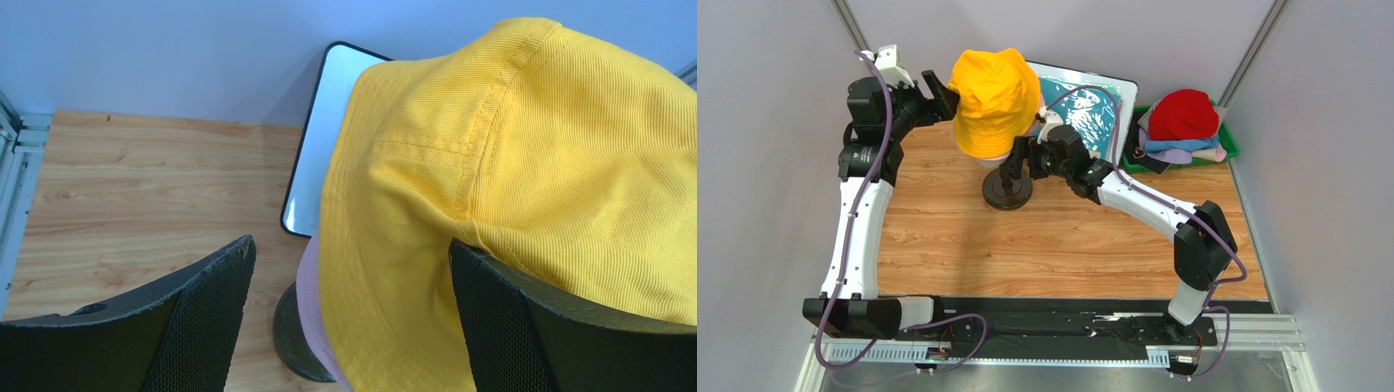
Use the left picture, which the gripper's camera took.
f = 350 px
Input: how much further forward from fingertips to the orange-yellow cloth bucket hat at pixel (x=524, y=180)
(Unit: centimeters)
Output: 1.0
Input: State whether the orange-yellow cloth bucket hat at pixel (x=524, y=180) appears left or right of the gripper.
Output: right
